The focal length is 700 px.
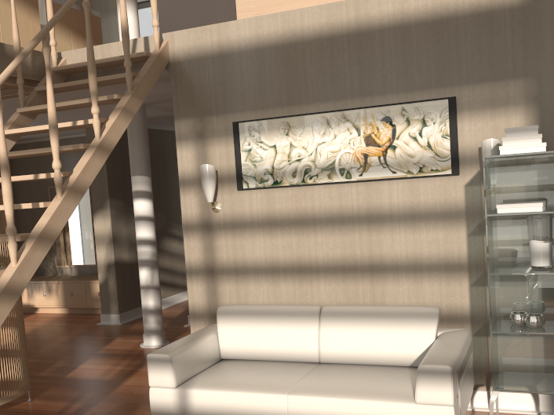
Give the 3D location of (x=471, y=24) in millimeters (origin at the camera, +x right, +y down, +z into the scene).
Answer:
(1189, -1116, 4407)

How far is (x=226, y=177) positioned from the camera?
5056 millimetres

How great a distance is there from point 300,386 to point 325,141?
67.3 inches

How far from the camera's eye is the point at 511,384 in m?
3.93

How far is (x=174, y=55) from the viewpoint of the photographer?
5.15 metres

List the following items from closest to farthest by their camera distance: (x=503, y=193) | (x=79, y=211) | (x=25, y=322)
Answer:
(x=503, y=193), (x=25, y=322), (x=79, y=211)

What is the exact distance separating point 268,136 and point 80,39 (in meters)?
3.65

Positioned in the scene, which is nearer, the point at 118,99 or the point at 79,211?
the point at 118,99

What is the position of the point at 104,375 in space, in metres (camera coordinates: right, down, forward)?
(-1.48, 1.44, 5.84)

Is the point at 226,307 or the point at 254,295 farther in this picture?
the point at 254,295

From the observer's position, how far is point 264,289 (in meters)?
5.00

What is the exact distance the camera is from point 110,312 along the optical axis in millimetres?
8189

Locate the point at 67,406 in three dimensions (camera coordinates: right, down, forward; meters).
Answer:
(-1.55, 1.48, 5.01)

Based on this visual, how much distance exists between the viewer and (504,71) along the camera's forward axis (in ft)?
14.3

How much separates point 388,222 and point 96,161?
192 centimetres

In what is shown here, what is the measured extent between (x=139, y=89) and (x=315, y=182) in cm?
136

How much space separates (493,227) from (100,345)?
4.42 m

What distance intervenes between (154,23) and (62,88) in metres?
0.82

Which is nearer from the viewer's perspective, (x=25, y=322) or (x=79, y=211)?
(x=25, y=322)

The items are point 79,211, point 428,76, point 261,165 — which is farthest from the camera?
point 79,211

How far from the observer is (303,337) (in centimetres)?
439

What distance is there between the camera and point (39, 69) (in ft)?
17.7

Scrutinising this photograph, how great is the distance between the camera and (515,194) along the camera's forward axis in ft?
13.5
